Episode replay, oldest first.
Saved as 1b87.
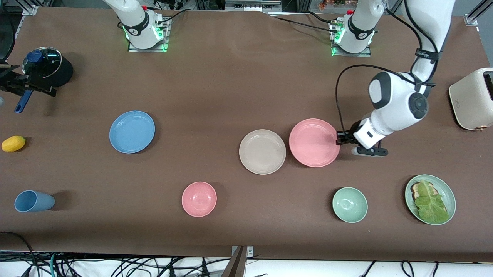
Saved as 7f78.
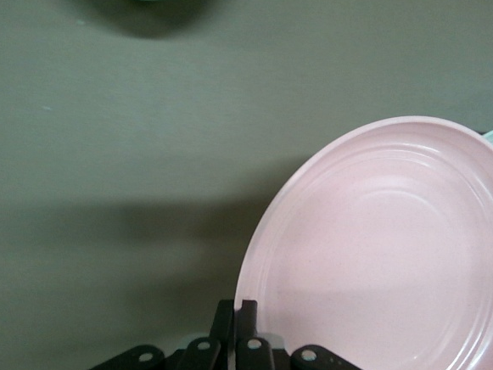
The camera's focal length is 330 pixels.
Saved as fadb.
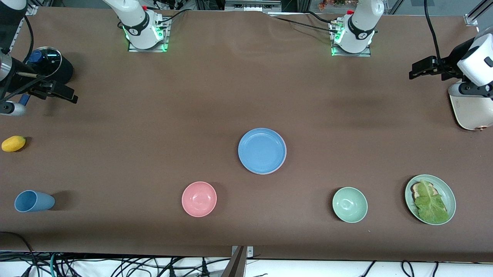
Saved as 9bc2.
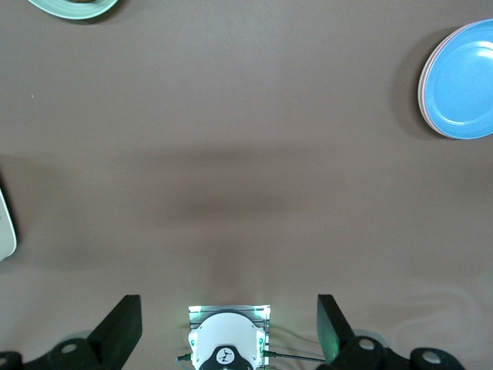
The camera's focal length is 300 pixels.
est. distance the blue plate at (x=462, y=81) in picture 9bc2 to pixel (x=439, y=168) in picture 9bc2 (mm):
170
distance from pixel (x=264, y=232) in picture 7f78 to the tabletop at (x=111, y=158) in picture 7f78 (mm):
139
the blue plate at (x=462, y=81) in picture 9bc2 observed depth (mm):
539
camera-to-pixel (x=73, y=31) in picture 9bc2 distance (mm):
489
